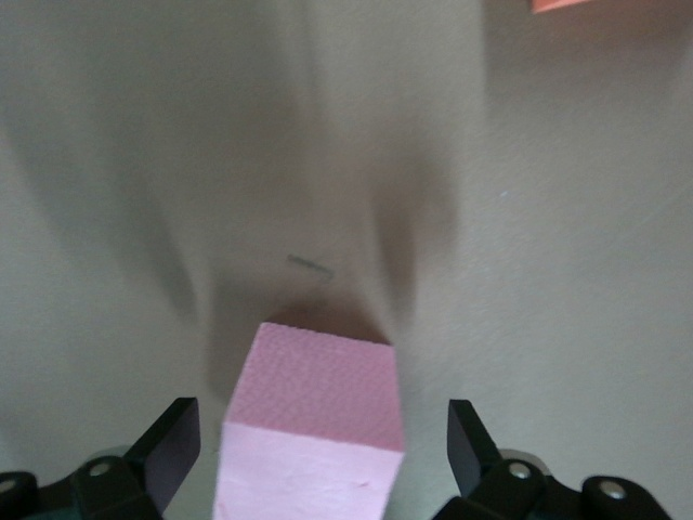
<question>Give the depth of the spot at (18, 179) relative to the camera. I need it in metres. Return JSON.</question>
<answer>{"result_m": 0.159}</answer>
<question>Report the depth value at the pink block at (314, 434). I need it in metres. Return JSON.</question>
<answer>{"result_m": 0.130}</answer>
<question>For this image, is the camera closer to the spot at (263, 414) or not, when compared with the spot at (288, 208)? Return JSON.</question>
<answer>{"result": true}</answer>
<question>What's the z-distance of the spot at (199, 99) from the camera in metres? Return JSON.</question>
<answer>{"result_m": 0.147}</answer>
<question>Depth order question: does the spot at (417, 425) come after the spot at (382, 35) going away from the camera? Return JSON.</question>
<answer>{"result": true}</answer>
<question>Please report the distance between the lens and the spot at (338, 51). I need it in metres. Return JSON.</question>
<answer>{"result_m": 0.140}</answer>
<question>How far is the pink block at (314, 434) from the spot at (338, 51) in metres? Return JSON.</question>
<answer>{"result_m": 0.125}</answer>
